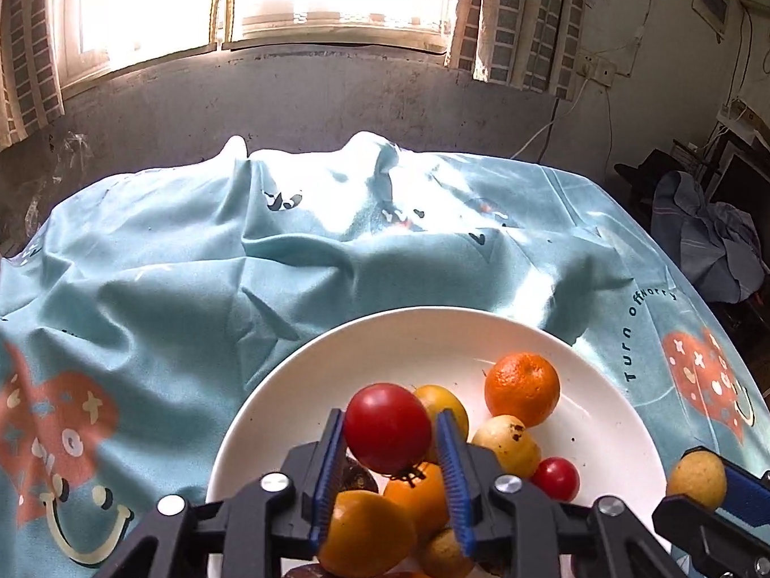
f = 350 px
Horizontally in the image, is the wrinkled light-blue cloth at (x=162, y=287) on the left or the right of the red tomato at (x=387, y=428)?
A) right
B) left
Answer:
B)
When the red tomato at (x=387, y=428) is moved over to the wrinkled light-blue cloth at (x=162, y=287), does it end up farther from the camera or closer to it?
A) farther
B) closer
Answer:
A)
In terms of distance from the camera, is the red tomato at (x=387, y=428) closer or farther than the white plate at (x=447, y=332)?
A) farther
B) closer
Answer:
B)
